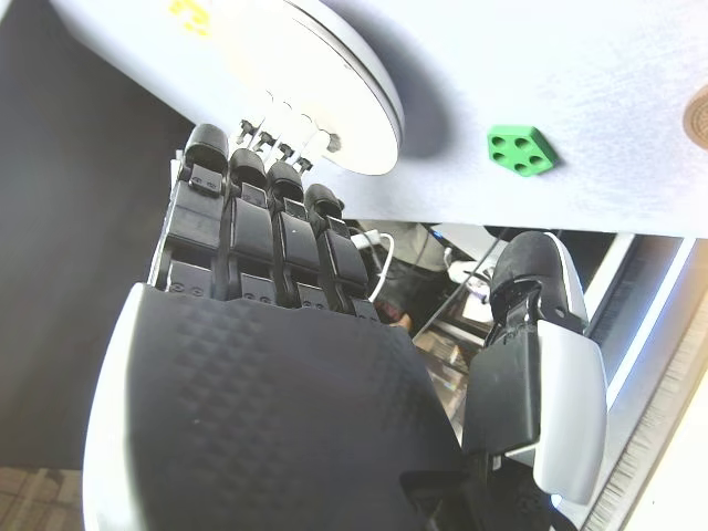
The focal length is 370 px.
Input: What's the z-distance of the surface at (94, 218) from the camera?
(A) 152.7 centimeters
(B) 41.1 centimeters
(C) 79.2 centimeters
Output: C
Input: Depth reading at the surface at (40, 382)?
(A) 160.7 centimeters
(B) 43.4 centimeters
(C) 83.5 centimeters
Output: C
Input: What's the distance from my viewpoint to the surface at (614, 441)?
(A) 28.1 centimeters
(B) 41.6 centimeters
Output: B
